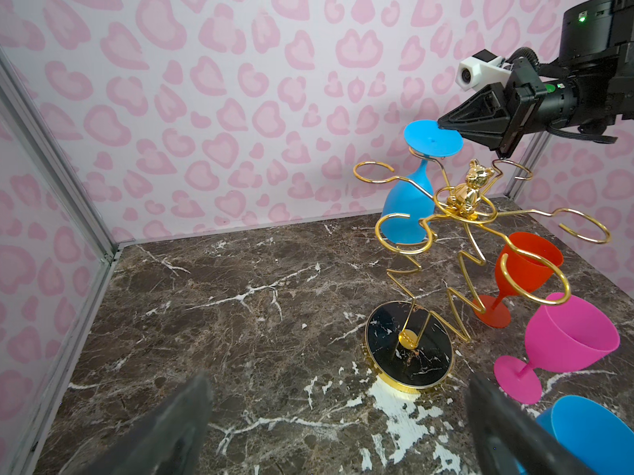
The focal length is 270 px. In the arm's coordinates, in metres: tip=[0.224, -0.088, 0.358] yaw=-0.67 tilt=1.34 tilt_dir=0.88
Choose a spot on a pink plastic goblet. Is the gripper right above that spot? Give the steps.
Pink plastic goblet: pixel (565, 350)
Where the gripper would land: below the image
Offset right in the image: about 0.315 m
Offset up in the image: about 0.130 m
Image right, in the arm's axes = (cos(yaw), sin(yaw)) = (cos(-0.67), sin(-0.67)) = (0.784, -0.621)
Image up, in the arm's axes = (-sin(yaw), cos(yaw)) = (0.621, 0.784)
Move = offset right * image right + offset up * image up = 0.315 * (0.784, -0.621) + 0.130 * (0.621, 0.784) = (0.328, -0.094) m
New position = tip + move = (0.224, -0.088) + (0.328, -0.094) = (0.552, -0.182) m
Length of the move = sqrt(0.328^2 + (-0.094)^2) = 0.341 m
Lined up (within 0.02 m)? 0.341 >= 0.02, so no
